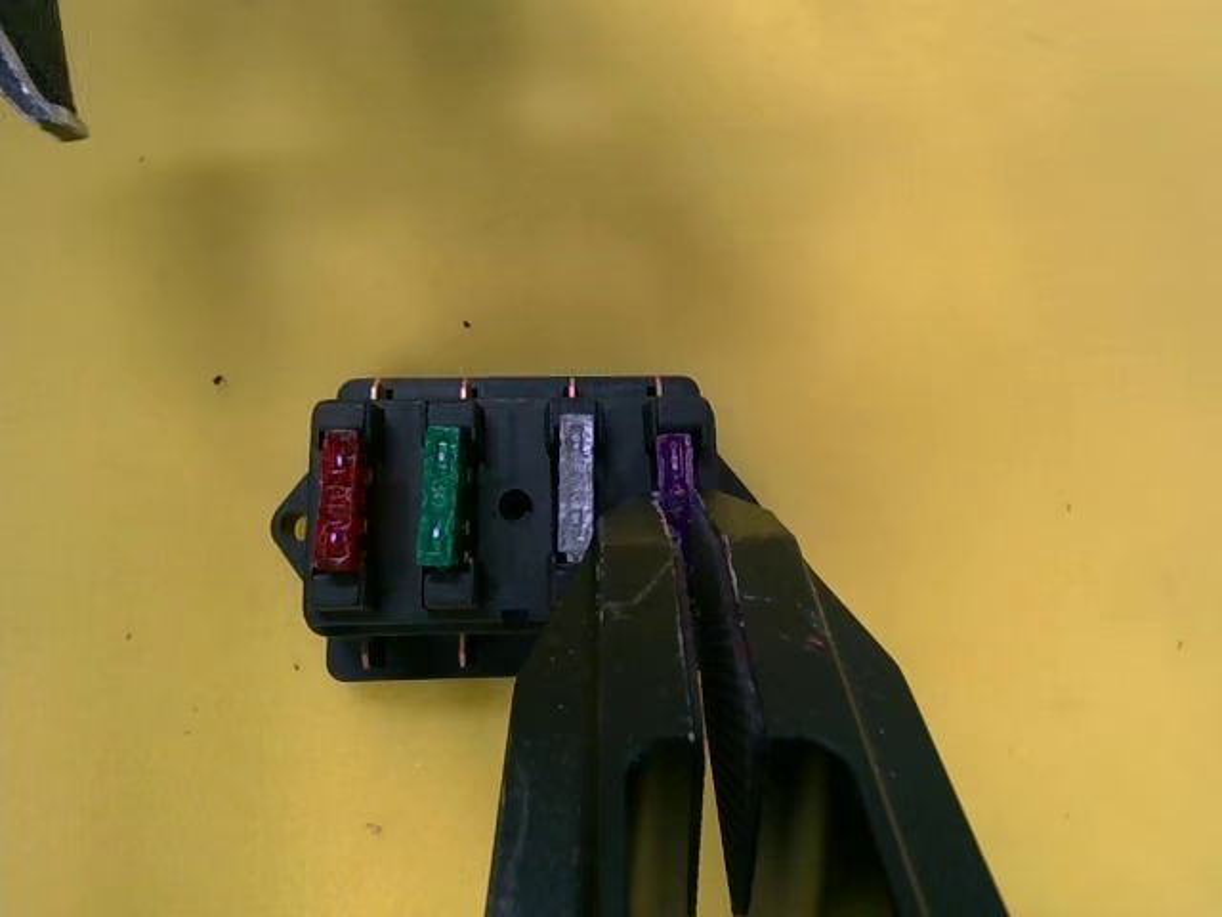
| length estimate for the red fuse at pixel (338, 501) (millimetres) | 23 |
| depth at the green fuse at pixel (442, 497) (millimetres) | 116 |
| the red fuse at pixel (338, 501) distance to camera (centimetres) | 11.7 |
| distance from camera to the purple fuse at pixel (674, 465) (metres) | 0.116 |
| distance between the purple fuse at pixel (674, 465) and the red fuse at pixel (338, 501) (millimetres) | 53 |
